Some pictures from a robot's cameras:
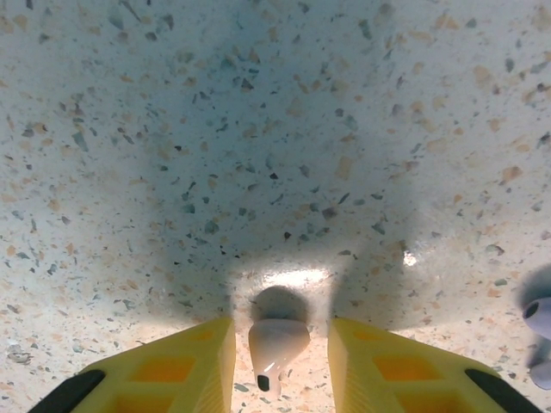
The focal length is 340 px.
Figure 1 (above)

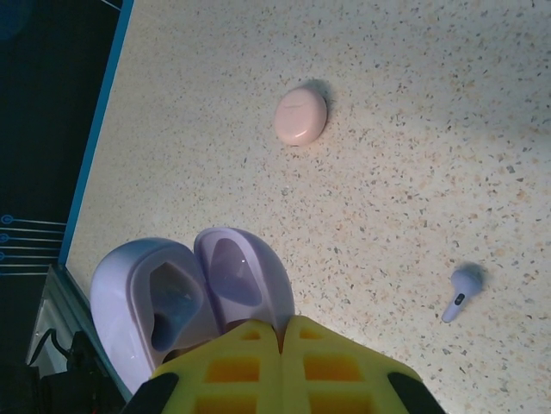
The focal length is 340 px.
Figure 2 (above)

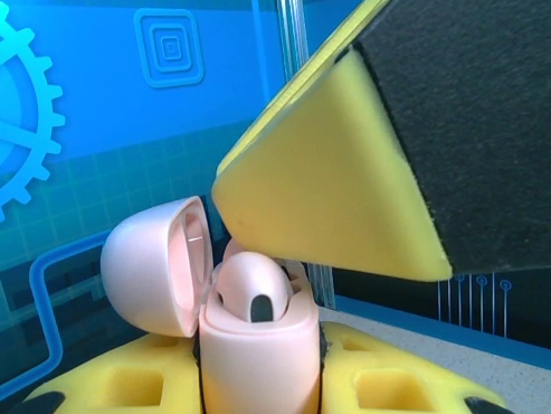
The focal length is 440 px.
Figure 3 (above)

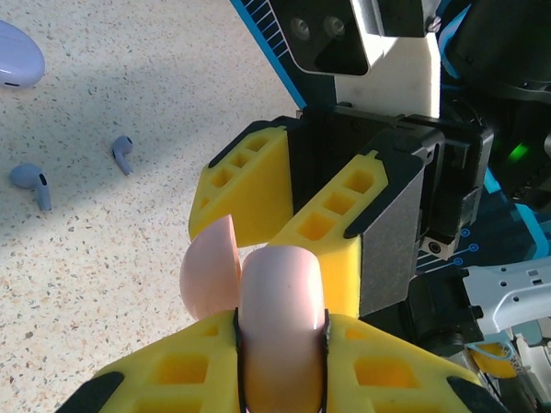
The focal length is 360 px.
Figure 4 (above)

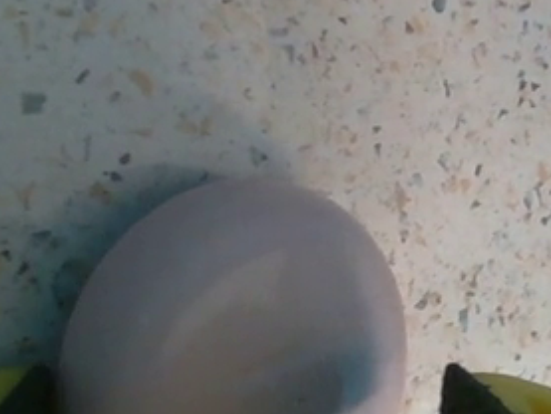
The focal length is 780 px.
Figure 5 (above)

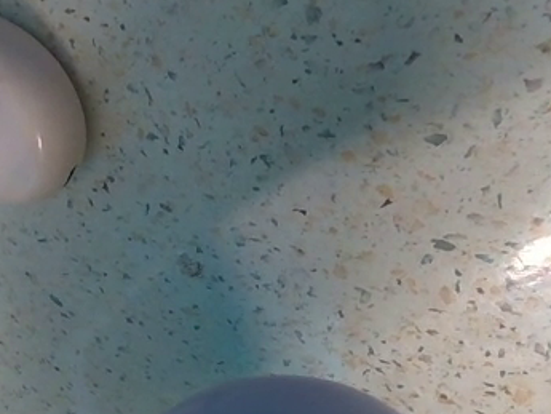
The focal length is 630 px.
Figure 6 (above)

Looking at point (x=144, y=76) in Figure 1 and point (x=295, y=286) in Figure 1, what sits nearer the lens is point (x=144, y=76) in Figure 1.
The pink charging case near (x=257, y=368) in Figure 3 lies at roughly 64 mm from the camera.
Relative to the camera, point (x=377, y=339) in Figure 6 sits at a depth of 166 mm.
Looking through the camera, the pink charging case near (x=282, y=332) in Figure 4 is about 74 mm away.
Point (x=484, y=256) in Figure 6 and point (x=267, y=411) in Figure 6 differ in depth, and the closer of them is point (x=267, y=411) in Figure 6.
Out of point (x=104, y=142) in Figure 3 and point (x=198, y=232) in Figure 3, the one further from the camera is point (x=104, y=142) in Figure 3.
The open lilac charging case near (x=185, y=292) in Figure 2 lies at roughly 86 mm from the camera.
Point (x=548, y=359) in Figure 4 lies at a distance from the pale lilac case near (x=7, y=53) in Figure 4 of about 1486 mm.
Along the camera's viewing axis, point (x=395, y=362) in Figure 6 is 168 mm out.
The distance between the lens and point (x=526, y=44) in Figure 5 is 149 mm.
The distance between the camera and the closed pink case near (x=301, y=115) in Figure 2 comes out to 272 mm.
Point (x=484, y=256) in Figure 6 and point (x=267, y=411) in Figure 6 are 79 mm apart.
